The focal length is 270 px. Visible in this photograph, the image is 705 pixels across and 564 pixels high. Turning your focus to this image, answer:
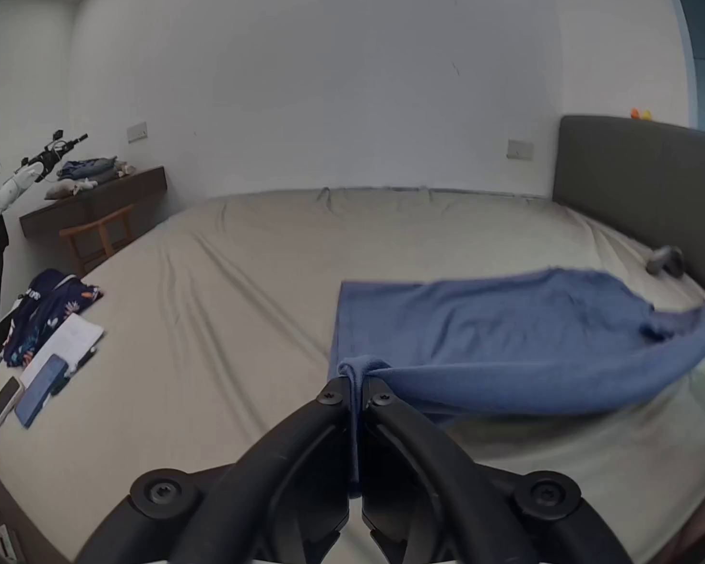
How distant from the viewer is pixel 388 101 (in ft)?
3.509

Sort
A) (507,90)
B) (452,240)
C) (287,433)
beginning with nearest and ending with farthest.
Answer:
1. (287,433)
2. (452,240)
3. (507,90)

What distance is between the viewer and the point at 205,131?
1.131 meters

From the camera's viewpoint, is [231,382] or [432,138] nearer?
[231,382]

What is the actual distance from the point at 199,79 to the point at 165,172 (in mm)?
558

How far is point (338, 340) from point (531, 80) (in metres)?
1.558

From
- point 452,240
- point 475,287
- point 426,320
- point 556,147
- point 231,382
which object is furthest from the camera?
point 556,147

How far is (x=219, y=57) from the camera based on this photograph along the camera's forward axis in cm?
92.7

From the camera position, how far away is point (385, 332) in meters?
0.409

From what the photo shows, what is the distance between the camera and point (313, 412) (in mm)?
83

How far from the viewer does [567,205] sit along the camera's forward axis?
43.22 inches

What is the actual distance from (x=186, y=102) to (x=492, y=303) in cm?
158.8

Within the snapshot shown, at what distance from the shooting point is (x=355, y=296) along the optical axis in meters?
0.496

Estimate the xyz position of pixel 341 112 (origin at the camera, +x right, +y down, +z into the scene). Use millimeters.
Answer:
(-51, -784, 1102)

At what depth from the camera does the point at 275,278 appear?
1.841 feet

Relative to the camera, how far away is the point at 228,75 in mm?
984

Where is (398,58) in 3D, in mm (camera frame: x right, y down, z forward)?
(212, -1019, 958)

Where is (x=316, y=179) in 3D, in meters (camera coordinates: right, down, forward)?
(-0.179, -0.505, 1.270)

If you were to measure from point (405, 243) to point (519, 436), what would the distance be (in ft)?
1.769

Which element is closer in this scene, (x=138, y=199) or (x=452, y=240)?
(x=452, y=240)

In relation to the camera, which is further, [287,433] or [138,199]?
[138,199]

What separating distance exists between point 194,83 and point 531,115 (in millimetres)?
1770

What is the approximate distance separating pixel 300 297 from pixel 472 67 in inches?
52.29
